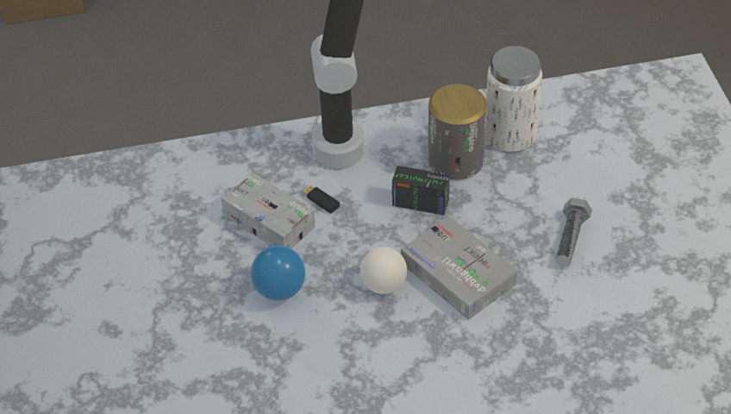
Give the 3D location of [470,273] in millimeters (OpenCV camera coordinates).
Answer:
(127, 81, 1649)

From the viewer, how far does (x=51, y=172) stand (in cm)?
182.0

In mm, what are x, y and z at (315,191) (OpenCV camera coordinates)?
(-64, -21, 1771)

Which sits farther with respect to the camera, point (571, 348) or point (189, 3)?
point (189, 3)

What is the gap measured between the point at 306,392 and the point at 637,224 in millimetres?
482

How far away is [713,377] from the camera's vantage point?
1574 millimetres

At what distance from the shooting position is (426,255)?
1670 millimetres

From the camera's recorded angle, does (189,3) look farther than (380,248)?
Yes

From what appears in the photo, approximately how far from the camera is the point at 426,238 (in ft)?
5.54

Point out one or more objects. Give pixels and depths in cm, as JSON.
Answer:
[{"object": "box", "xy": [421, 190], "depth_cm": 172.6}, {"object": "jar", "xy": [513, 98], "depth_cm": 174.4}]

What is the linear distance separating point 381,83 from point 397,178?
1.45 m

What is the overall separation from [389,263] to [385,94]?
153.4cm

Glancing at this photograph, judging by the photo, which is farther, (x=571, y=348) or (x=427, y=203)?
(x=427, y=203)

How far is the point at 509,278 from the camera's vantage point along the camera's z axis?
64.85 inches

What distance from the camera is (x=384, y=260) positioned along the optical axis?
163.1cm

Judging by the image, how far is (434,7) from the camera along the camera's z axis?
333.1cm

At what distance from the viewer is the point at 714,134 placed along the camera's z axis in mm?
1836

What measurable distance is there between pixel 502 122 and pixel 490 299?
0.858 ft
